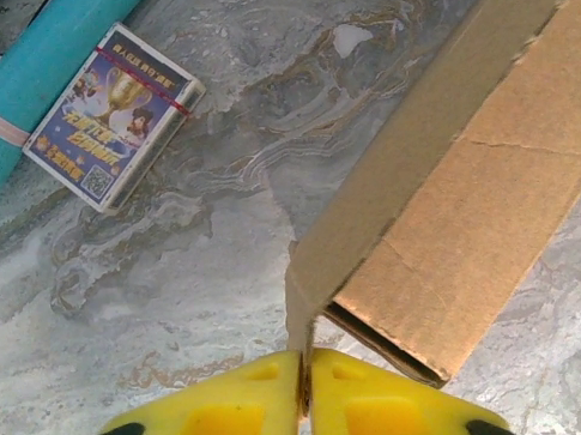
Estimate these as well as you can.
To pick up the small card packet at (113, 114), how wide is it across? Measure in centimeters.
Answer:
8.7 cm
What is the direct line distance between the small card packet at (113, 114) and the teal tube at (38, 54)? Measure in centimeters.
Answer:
4.8 cm
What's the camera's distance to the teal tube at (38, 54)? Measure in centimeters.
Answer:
24.5 cm
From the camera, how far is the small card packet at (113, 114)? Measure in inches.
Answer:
10.0 in
